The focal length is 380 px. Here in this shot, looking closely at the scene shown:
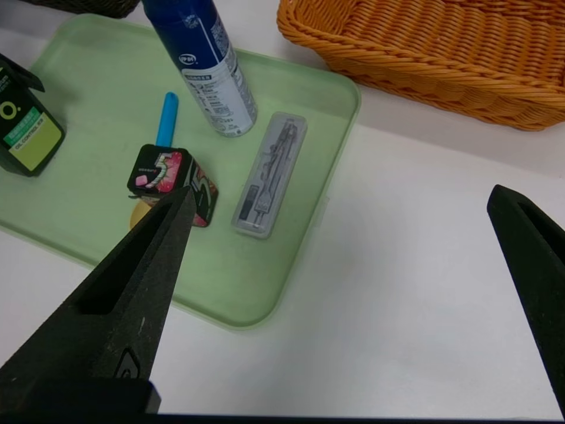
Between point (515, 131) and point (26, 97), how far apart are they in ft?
1.518

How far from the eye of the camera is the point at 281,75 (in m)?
0.410

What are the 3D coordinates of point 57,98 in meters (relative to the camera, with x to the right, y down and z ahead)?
(-0.256, -0.130, 0.452)

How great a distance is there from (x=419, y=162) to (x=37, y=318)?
1.250 feet

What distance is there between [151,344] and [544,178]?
14.20 inches

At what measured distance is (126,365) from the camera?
7.8cm

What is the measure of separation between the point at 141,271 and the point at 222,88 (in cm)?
26.3

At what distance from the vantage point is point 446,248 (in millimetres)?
319

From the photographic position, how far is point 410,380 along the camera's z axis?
289mm

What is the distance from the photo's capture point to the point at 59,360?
0.219ft

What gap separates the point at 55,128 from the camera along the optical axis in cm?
41.0

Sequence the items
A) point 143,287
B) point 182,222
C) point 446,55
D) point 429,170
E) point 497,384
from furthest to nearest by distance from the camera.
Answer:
point 446,55
point 429,170
point 497,384
point 182,222
point 143,287

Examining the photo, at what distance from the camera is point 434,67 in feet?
0.932

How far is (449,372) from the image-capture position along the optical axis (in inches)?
11.25

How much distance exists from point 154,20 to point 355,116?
0.642ft

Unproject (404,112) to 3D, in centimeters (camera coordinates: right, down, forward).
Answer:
(12.2, -10.0, 37.4)

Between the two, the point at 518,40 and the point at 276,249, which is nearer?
the point at 276,249

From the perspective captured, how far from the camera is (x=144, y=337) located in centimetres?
8.7

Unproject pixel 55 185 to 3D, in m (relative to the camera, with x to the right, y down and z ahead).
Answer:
(-0.233, -0.027, 0.408)

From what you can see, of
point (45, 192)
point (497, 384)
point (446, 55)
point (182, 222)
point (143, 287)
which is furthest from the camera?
point (45, 192)

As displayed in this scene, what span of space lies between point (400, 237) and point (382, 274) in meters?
0.037

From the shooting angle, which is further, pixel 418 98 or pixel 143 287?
pixel 418 98

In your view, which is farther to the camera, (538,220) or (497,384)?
(497,384)
